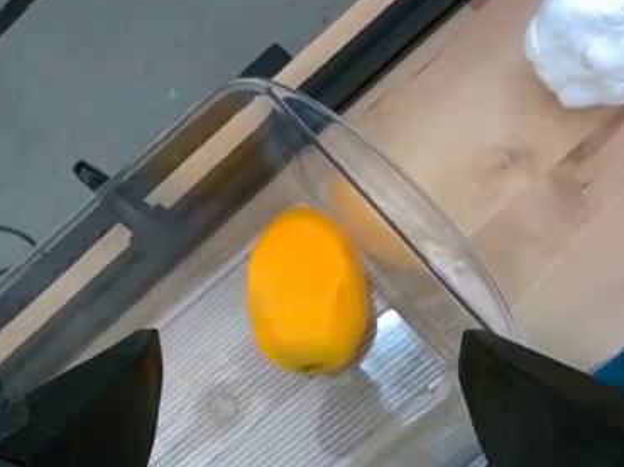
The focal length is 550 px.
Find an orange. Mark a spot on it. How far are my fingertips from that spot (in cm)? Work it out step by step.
Where the fingertips would meet: pixel (311, 359), depth ≈ 11.0 cm
Orange: pixel (310, 291), depth ≈ 22.8 cm
Ahead = object depth − fingertip depth = 22.8 − 11.0 = 11.8 cm
Right of the fingertips ≈ 1.0 cm
Down from the fingertips ≈ -0.7 cm
Total distance = √(ahead² + right² + down²) = √(11.8² + 1.0² + (-0.7)²) = 11.9 cm
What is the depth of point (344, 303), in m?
0.227
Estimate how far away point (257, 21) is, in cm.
131.4
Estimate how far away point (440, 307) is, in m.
0.265
